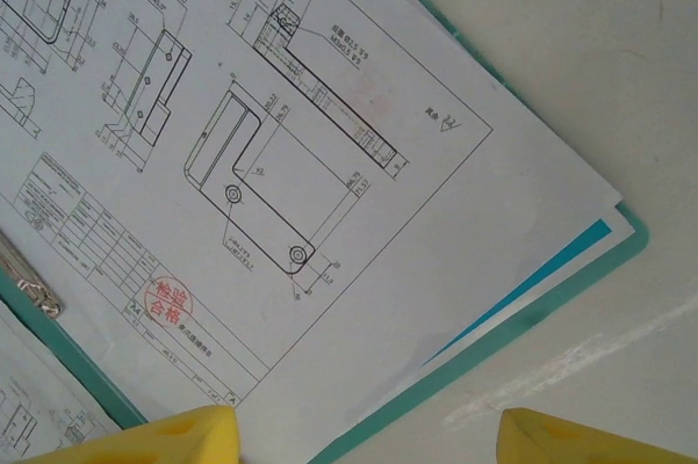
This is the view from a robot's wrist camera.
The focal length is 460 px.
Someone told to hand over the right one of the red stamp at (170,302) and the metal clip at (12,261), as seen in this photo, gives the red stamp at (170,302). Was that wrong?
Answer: No
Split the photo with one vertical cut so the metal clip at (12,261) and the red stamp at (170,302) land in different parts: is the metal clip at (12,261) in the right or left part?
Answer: Left
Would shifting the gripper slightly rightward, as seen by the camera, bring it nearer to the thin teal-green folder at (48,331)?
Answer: No
